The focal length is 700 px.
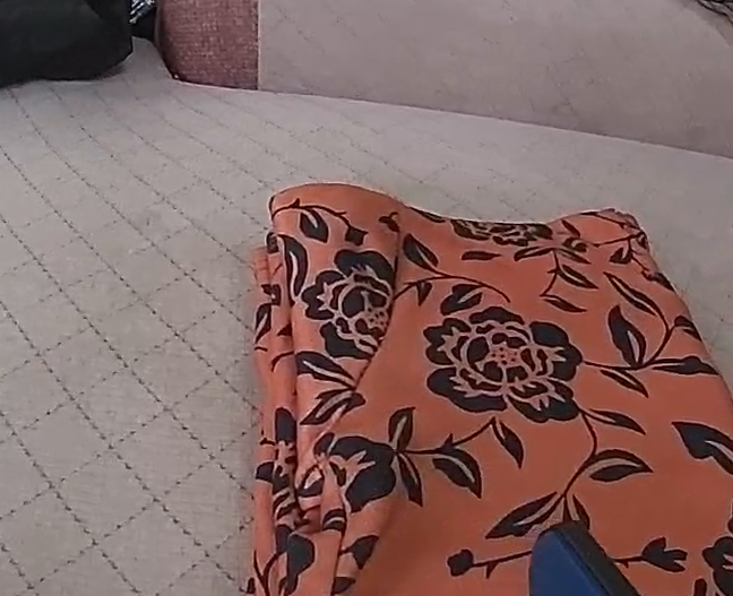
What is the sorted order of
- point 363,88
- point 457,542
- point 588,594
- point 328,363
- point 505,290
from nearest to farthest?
point 588,594 < point 457,542 < point 328,363 < point 505,290 < point 363,88

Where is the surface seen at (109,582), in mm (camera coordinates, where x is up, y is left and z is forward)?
(-120, 104, 257)

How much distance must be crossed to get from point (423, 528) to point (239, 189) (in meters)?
0.311

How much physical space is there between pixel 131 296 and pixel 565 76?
50.5cm

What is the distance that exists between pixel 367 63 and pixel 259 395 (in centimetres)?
41.2

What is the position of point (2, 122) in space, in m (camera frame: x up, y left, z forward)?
(0.151, 0.298, 0.509)

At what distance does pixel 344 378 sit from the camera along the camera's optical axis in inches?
11.73

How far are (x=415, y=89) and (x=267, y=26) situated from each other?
0.156 metres

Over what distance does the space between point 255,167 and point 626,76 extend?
426 millimetres

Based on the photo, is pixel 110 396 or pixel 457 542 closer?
pixel 457 542

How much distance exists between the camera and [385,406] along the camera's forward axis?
286mm

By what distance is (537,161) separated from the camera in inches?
23.57

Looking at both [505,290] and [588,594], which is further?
[505,290]

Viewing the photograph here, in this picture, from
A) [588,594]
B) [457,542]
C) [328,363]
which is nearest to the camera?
[588,594]

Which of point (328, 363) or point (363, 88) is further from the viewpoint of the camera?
point (363, 88)

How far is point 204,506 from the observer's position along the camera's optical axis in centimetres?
29.6

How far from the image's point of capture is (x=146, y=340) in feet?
1.193

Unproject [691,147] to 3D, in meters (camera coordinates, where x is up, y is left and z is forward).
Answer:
(0.173, -0.382, 0.730)

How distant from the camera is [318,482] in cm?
26.3

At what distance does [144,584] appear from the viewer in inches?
10.26

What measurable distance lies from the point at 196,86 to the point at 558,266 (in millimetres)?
389

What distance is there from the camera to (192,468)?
30.9 cm

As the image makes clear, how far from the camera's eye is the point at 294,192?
1.252ft
